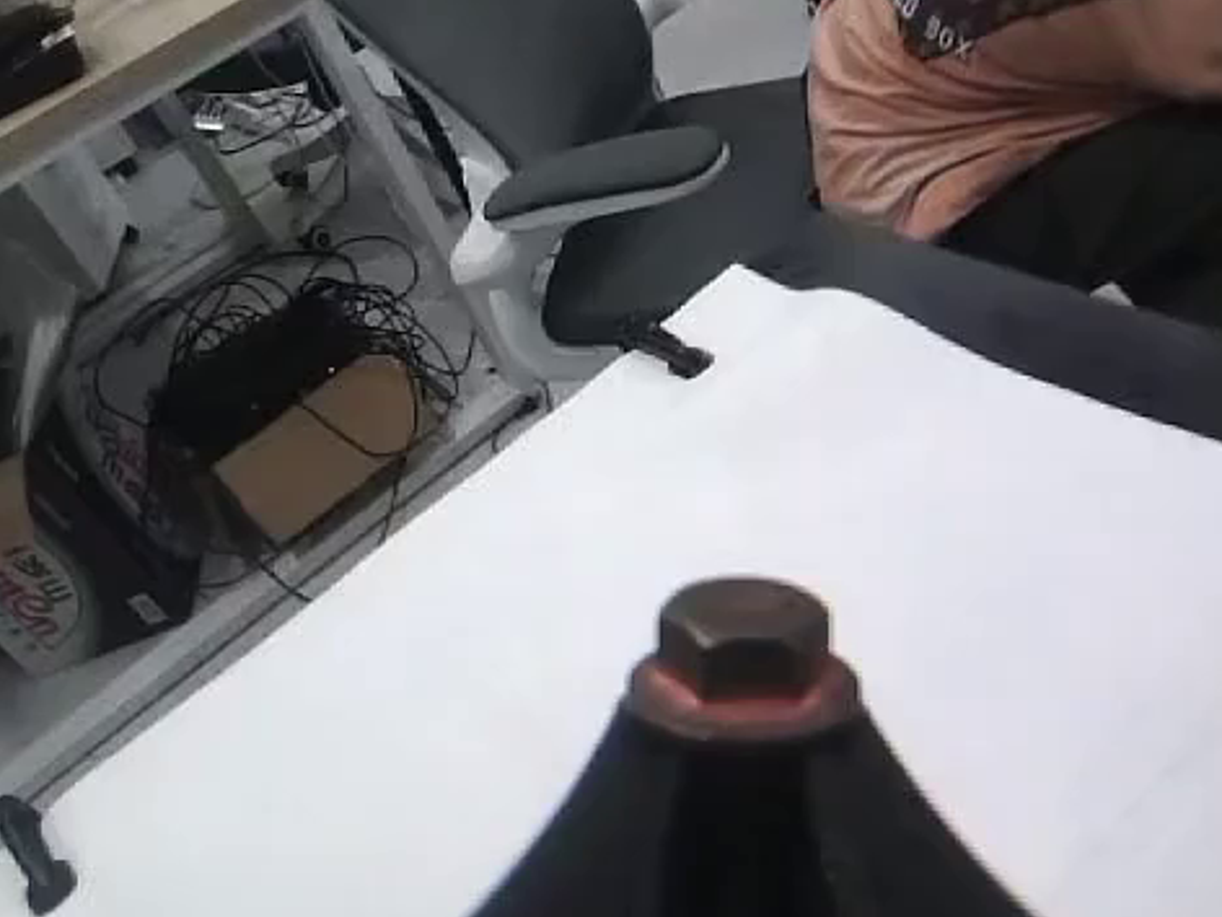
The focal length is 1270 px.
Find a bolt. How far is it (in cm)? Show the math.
Position in the image: (733, 635)
Opposite edges: (661, 639), (829, 639)
Apparent span = 829 - 661 = 168 px
True span: about 1.5 cm
Depth = focal length * true span / apparent span = 1270 * 1.5 / 168 = 11.3 cm
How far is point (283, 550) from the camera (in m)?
1.947
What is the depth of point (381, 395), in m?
1.967
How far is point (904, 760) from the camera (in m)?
0.478
